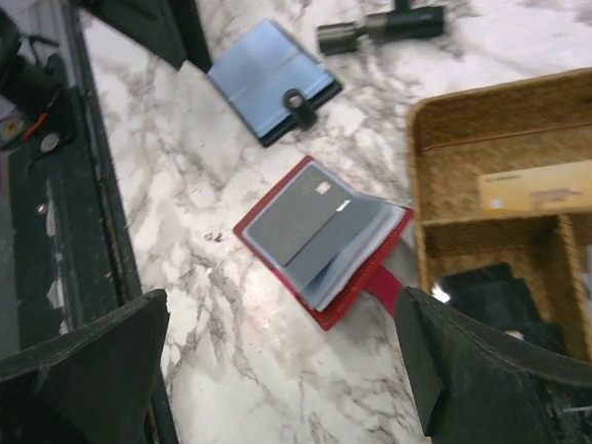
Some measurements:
**The grey VIP card @ (289, 221) — real length? [inches] Answer in JSON.**
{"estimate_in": 3.5}

**Estimate, in the real 3D scene, the distance from the grey VIP card @ (289, 221) to the red card holder @ (334, 311). [inches] Answer in JSON.**
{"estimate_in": 4.2}

